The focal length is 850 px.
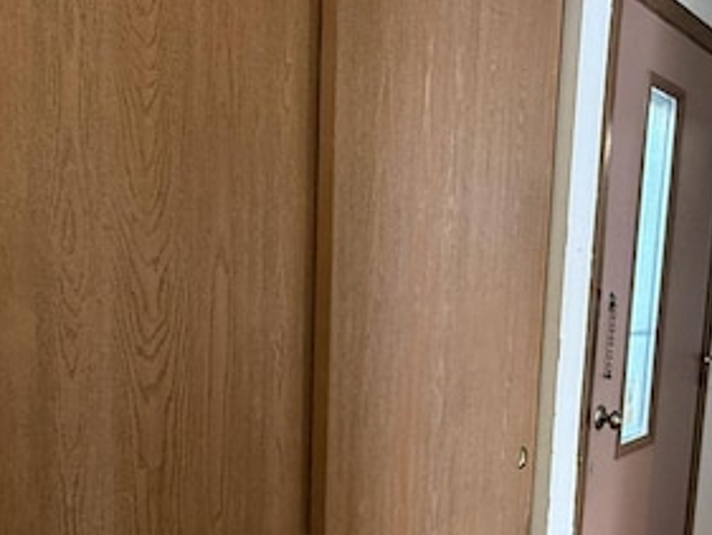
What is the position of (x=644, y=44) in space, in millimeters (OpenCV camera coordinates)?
(727, -558, 2132)

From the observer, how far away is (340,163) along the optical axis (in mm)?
1352

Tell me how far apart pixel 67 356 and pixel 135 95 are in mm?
322

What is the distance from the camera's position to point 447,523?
64.5 inches

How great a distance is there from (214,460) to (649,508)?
168cm

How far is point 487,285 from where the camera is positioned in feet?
5.53

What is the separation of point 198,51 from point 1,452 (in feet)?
1.79

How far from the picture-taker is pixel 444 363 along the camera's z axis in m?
1.60

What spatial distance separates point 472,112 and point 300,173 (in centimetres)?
43

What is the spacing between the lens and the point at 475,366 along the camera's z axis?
1.67 meters

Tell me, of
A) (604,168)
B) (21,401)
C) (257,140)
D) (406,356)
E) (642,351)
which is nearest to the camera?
(21,401)

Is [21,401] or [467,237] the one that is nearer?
[21,401]

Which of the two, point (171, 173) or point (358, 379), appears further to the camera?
point (358, 379)

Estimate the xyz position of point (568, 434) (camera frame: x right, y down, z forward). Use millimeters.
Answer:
(502, 395, 1946)

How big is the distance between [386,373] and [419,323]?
0.12m

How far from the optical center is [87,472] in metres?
1.08

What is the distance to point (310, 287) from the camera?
1.36 meters

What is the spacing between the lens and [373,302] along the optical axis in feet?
4.67

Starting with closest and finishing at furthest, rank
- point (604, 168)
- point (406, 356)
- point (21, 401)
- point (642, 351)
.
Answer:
point (21, 401)
point (406, 356)
point (604, 168)
point (642, 351)

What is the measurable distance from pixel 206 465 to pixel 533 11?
1.11 m

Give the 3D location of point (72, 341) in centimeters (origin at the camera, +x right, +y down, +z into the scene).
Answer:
(-32, 9, 107)

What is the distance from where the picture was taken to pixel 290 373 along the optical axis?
1.33 metres

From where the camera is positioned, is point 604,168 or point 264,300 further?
point 604,168
